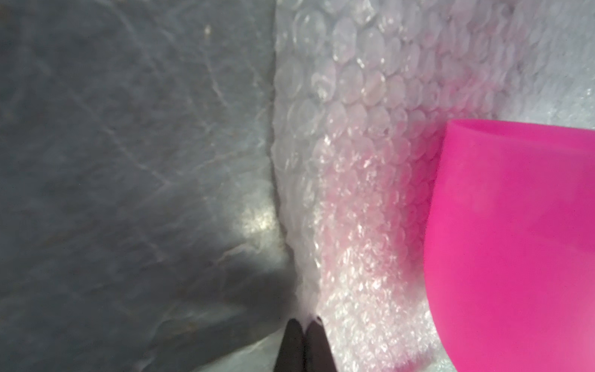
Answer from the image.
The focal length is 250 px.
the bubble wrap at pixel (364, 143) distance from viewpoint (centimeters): 8
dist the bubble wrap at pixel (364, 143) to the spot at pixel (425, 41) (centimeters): 3
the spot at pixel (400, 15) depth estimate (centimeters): 7
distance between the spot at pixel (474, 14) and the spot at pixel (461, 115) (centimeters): 3
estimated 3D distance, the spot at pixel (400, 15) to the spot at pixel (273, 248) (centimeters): 8
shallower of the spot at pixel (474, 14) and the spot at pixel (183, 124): spot at pixel (183, 124)
